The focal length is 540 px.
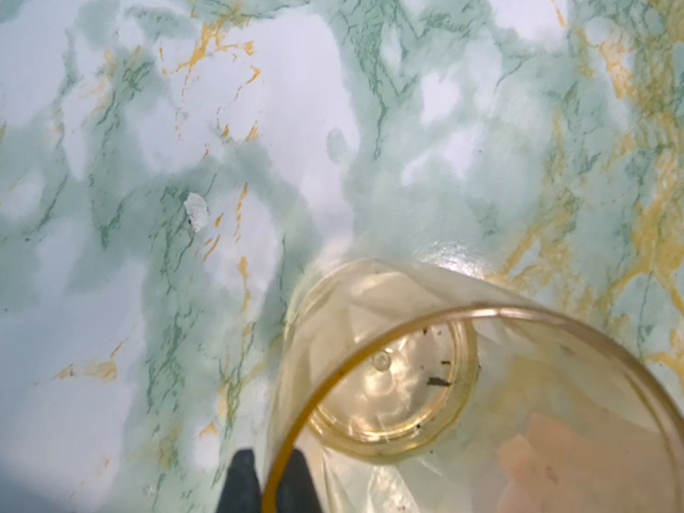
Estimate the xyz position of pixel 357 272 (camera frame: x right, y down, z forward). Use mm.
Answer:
(4, 3, 177)

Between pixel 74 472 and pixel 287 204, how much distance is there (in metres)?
0.095

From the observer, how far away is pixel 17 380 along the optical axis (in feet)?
0.496

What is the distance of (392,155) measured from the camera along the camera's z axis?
18.1 cm

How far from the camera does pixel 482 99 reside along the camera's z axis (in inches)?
7.43

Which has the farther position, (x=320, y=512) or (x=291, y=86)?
(x=291, y=86)

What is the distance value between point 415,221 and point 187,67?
0.286 ft

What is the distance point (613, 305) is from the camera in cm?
19.9

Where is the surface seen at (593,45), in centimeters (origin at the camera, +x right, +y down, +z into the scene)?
(8.8, -7.1, 20.0)

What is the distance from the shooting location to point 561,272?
0.639 feet

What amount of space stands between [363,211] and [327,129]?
0.090ft

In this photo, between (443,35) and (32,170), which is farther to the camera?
(443,35)

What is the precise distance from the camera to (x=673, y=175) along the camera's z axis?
0.206m

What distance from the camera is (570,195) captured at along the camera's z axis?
0.196 m

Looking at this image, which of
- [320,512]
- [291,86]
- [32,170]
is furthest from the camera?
[291,86]

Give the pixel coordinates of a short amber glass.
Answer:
(487, 473)

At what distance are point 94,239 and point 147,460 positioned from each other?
0.203 feet

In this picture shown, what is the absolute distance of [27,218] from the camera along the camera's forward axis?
0.496ft
